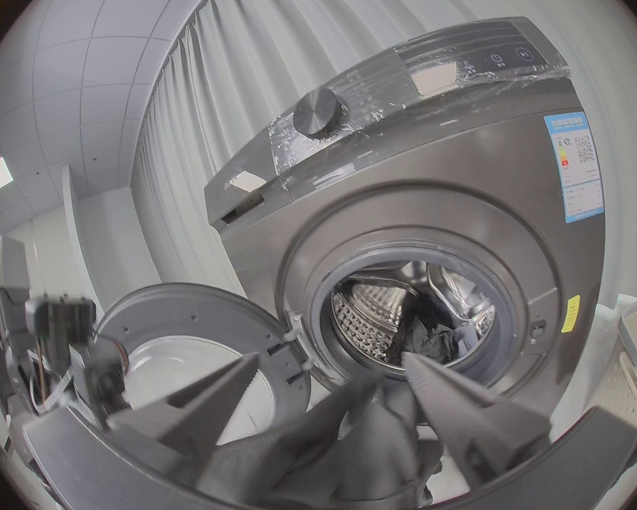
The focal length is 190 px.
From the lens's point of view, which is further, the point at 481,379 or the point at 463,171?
the point at 481,379

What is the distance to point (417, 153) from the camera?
164 millimetres

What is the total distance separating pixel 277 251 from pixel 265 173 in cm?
11.9

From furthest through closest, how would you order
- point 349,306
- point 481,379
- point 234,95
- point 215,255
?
1. point 215,255
2. point 234,95
3. point 349,306
4. point 481,379

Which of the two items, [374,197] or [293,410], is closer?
[374,197]

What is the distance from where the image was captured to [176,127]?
1.24m

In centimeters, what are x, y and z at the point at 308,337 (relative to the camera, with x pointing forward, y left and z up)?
(36.1, 2.1, -16.2)

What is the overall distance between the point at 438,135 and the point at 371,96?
79 millimetres

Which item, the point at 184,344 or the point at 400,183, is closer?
the point at 400,183

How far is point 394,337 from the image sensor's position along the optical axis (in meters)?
0.53

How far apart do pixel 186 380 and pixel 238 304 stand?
17.4cm

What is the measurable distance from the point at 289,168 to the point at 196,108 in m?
1.47

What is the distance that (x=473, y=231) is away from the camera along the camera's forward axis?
0.17m

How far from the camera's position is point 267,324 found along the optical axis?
0.32 metres

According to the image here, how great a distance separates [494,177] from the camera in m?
0.14

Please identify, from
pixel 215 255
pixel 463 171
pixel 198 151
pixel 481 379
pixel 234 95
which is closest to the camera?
pixel 463 171

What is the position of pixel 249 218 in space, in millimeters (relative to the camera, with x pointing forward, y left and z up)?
(311, 116, 61)

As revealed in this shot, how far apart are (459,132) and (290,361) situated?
16.16 inches

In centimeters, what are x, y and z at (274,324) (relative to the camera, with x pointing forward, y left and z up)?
(32.9, 7.9, -12.4)

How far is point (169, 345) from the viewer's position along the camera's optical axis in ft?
0.83

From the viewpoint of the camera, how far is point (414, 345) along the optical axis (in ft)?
1.44

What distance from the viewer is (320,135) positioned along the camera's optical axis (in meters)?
0.19

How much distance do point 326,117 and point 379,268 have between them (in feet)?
1.46
